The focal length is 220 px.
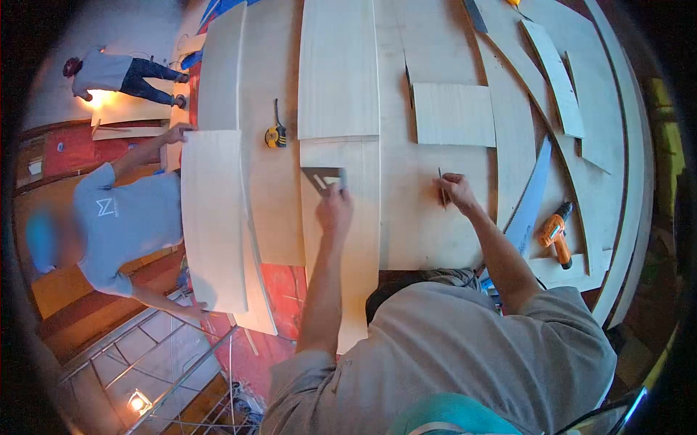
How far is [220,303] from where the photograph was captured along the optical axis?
811 mm

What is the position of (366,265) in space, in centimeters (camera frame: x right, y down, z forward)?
(5.4, 13.4, 72.5)

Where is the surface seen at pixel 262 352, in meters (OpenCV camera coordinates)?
(-1.024, 1.494, 2.169)

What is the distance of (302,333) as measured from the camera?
0.43m

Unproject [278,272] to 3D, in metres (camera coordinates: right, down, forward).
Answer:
(-0.621, 0.411, 1.844)

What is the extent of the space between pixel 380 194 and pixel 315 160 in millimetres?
227

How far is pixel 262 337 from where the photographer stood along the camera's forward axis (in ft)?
6.88

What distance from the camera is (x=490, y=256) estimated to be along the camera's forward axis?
0.45 meters

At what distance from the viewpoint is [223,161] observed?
71.6 cm

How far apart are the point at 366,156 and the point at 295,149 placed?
0.23 metres

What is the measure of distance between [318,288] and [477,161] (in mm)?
561

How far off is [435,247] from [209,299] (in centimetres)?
93.1

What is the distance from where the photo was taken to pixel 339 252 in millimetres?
540

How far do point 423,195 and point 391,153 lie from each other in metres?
0.15

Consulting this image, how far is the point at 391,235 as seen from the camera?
69.2 centimetres

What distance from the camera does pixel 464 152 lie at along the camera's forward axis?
0.57 meters

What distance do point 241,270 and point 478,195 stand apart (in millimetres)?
903

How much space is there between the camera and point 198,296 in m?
0.80
